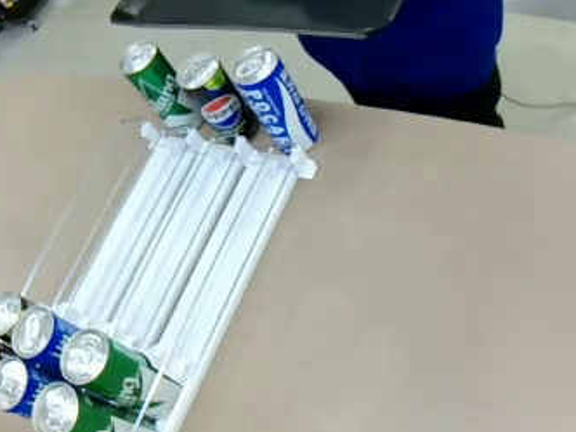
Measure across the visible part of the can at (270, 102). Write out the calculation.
Physical size ≈ 5.0 cm
Edges: (255, 112), (295, 88)
Size in the image = sqrt((295 - 255)^2 + (112 - 88)^2) = 47 px
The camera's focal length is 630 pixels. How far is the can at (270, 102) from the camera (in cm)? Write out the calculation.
Distance from the camera = focal length * physical size / size in the image = 630 * 5.0 / 47 = 67.0 cm
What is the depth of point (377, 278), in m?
0.613
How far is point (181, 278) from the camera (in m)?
0.695
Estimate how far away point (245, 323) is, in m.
0.649
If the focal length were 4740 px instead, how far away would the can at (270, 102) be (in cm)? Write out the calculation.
Distance from the camera = focal length * physical size / size in the image = 4740 * 5.0 / 47 = 504.3 cm
